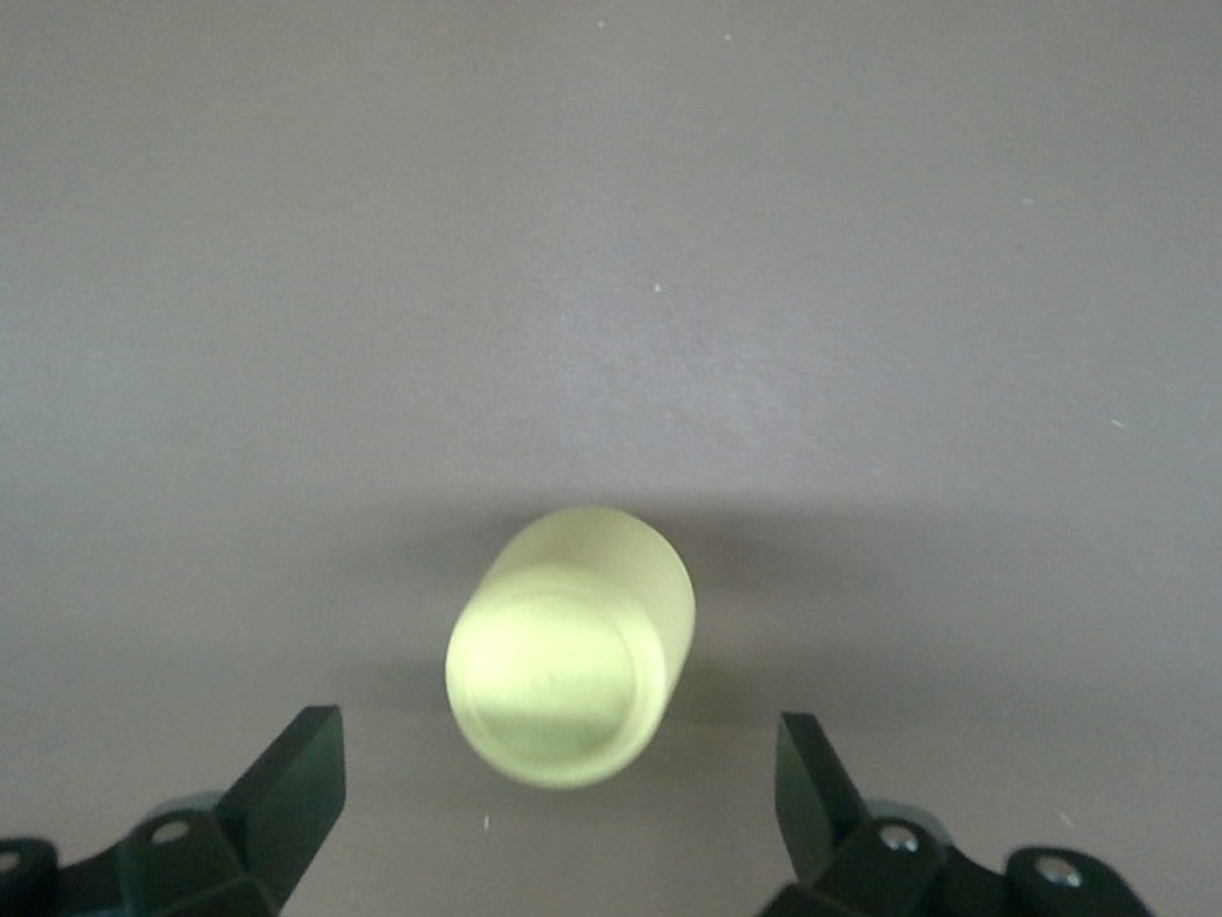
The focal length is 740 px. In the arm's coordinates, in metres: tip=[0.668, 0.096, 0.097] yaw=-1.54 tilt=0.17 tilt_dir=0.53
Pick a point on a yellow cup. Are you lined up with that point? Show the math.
Yellow cup: at (568, 646)
Where the gripper would land: (576, 707)
Error right in the image ≈ -0.002 m
Error up in the image ≈ 0.015 m
Image right, in the arm's axes = (cos(yaw), sin(yaw)) = (cos(-1.54), sin(-1.54)) = (0.031, -1.000)
Image up, in the arm's axes = (-sin(yaw), cos(yaw)) = (1.000, 0.031)
Move = error right × image right + error up × image up = -0.002 × (0.031, -1.000) + 0.015 × (1.000, 0.031) = (0.015, 0.002) m
Target = tip + move = (0.668, 0.096) + (0.015, 0.002) = (0.683, 0.098) m
Length of the move = √(0.015² + 0.002²) = 0.015 m
Lined up (within 0.02 m)? 0.015 < 0.02, so yes
